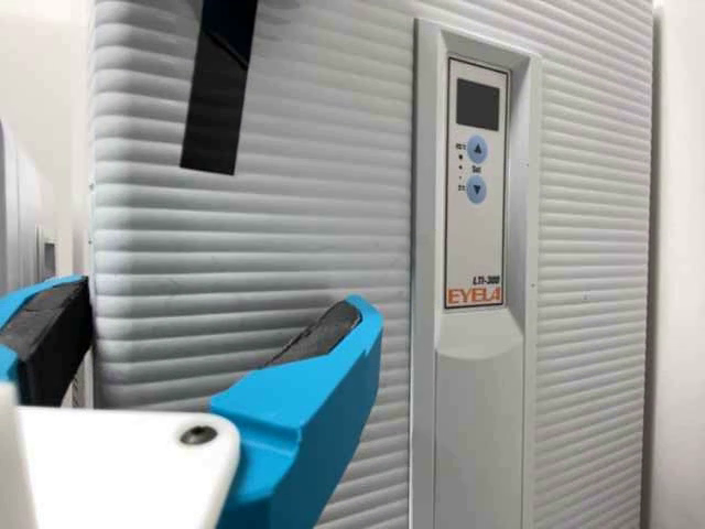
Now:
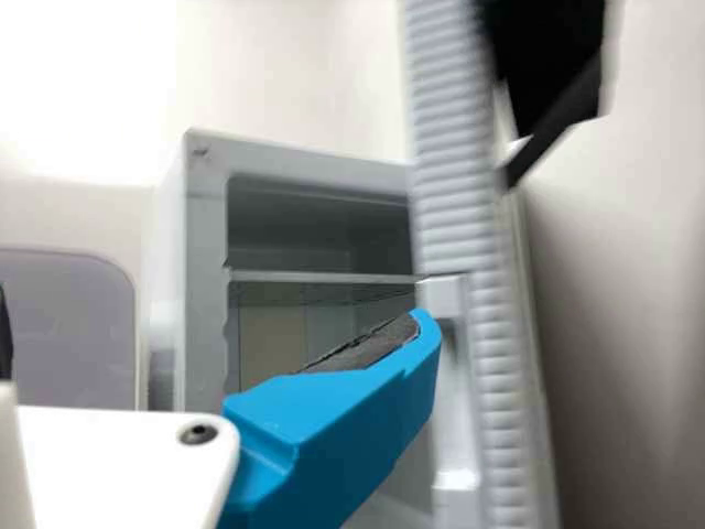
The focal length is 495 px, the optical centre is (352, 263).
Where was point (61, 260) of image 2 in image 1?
out of view
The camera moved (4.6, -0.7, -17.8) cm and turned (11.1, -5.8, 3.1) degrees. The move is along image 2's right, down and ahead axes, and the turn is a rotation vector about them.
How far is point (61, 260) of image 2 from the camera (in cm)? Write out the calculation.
In image 1: out of view, so can't triangulate
Depth by eye ≈ 32.8 cm
